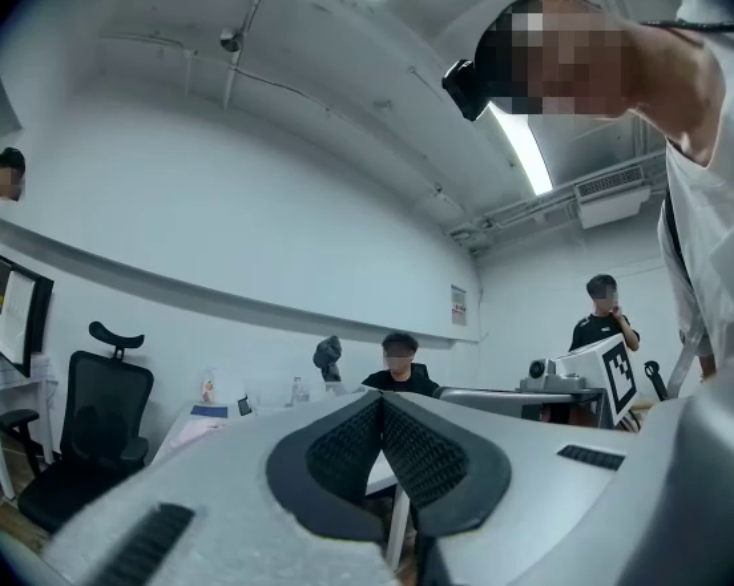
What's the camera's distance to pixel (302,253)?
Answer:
1.49 m.
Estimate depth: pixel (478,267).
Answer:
3.26 m.
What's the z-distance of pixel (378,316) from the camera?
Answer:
1.80 m.
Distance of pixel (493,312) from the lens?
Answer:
2.86 m.
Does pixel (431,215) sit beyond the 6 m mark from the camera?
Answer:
No.
